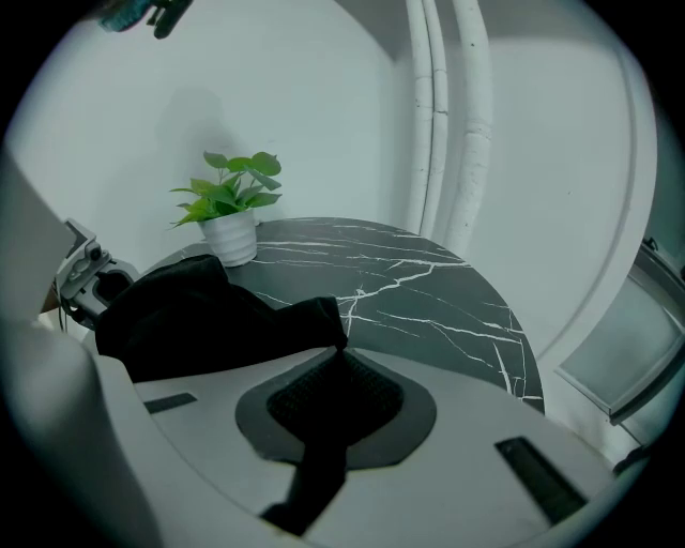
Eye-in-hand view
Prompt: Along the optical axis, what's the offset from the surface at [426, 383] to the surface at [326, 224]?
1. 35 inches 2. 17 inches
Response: 2.

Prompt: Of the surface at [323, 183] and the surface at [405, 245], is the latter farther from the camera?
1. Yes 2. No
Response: 2.

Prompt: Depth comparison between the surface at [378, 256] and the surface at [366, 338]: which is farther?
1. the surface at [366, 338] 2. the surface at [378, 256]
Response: 2.

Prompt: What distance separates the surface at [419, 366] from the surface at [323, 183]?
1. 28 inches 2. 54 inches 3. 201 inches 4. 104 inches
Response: 1.

